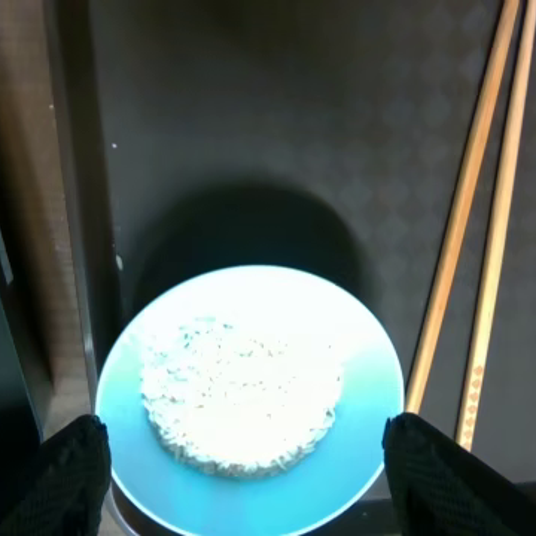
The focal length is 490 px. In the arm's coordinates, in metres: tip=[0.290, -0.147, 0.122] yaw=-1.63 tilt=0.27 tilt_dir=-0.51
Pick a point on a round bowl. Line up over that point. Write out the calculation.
Round bowl: at (361, 371)
Going straight down, the gripper lands at: (209, 293)
Offset right in the picture ≈ 0.067 m
Offset up in the picture ≈ -0.036 m
Picture right, in the arm's axes = (cos(yaw), sin(yaw)) = (cos(-1.63), sin(-1.63)) = (-0.059, -0.998)
Picture up, in the arm's axes = (-sin(yaw), cos(yaw)) = (0.998, -0.059)
Move = offset right * picture right + offset up * picture up = 0.067 * (-0.059, -0.998) + (-0.036) * (0.998, -0.059) = (-0.040, -0.065) m
New position = tip + move = (0.290, -0.147) + (-0.040, -0.065) = (0.250, -0.212) m
Distance to move = sqrt((-0.040)^2 + (-0.065)^2) = 0.076 m
Lined up before the move (within 0.02 m)? 0.076 >= 0.02, so no
